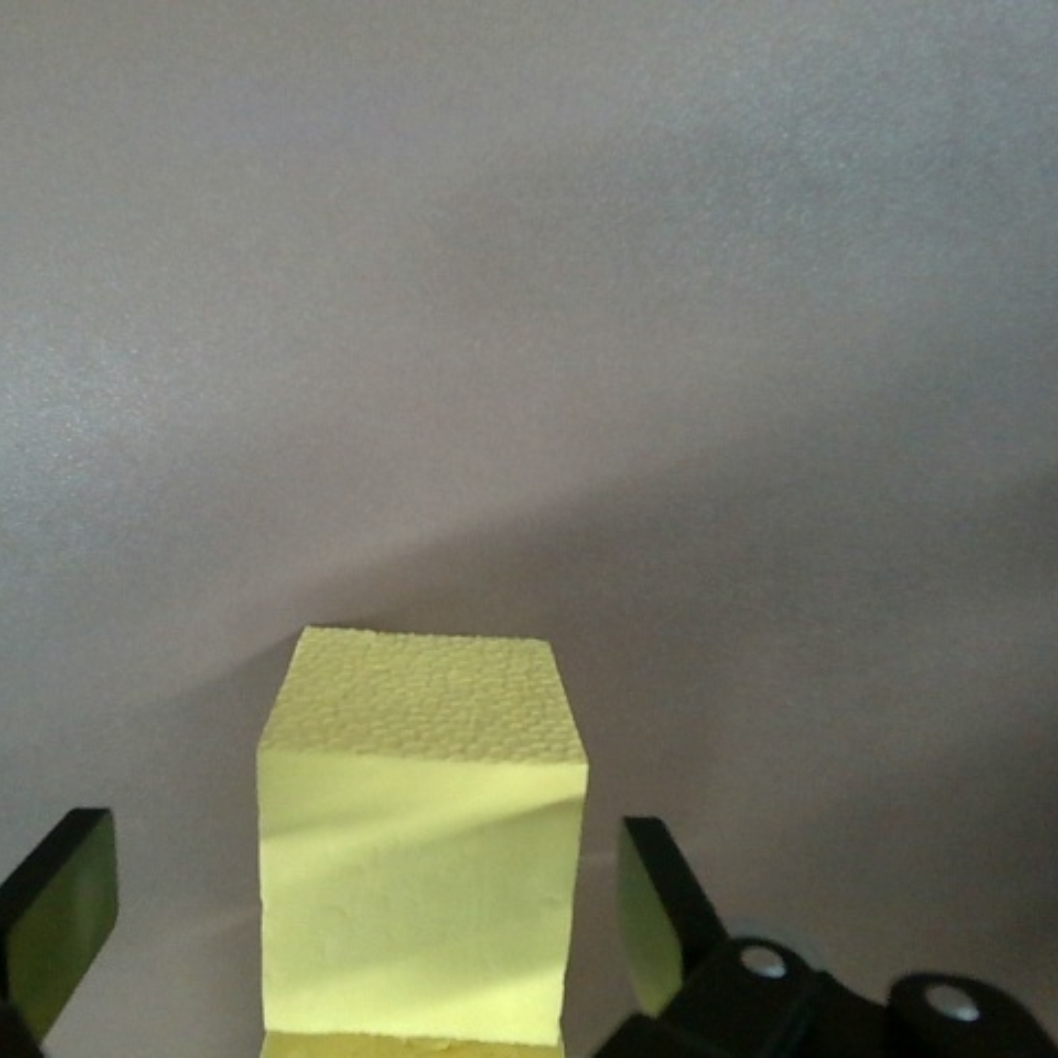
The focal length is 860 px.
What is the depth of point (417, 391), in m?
0.196
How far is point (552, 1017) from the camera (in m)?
0.167
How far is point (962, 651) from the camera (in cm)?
20.9
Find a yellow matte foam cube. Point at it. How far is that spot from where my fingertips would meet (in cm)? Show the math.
Where the fingertips would meet: pixel (367, 861), depth ≈ 16.4 cm
Yellow matte foam cube: pixel (422, 759), depth ≈ 15.3 cm
Ahead = object depth − fingertip depth = 15.3 − 16.4 = -1.1 cm
Right of the fingertips ≈ 1.0 cm
Down from the fingertips ≈ -2.3 cm
Straight-line distance = √(ahead² + right² + down²) = √((-1.1)² + 1.0² + (-2.3)²) = 2.7 cm
